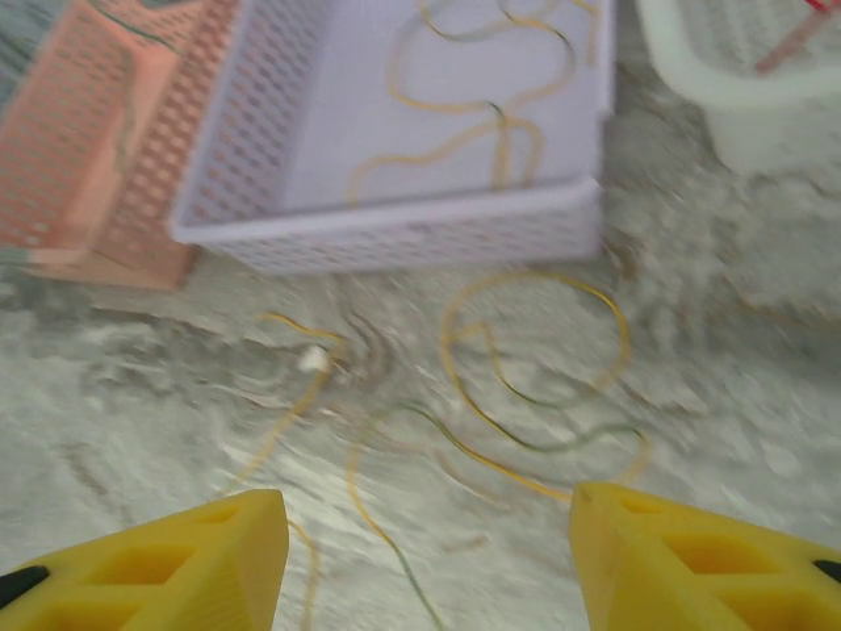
In the end effector frame, the vertical misalignment between the approach axis and the white slotted plastic basket near [790, 108] is 6.2 centimetres up.
In this image, the white slotted plastic basket near [790, 108] sits on the gripper's right.
For the fingertips to be even with the white slotted plastic basket near [790, 108], the arm must advance 12.1 centimetres.
